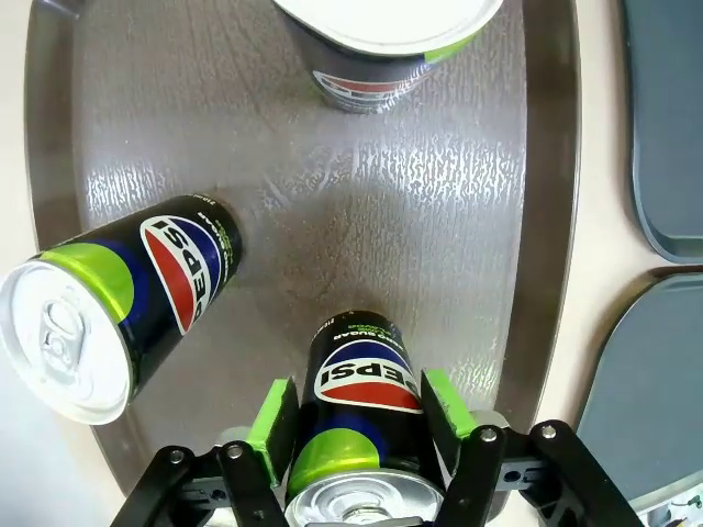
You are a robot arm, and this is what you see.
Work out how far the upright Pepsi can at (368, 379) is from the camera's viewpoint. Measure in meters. It's 0.135 meters away.
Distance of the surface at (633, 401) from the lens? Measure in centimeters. Roughly 23.5 centimeters from the viewpoint.
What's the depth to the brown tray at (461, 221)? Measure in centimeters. The depth is 19.4 centimeters.
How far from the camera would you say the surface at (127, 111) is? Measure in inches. I'd say 6.9 inches.
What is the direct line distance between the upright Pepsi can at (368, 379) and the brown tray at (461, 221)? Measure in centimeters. I get 9.9 centimeters.
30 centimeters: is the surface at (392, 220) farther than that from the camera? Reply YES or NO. NO
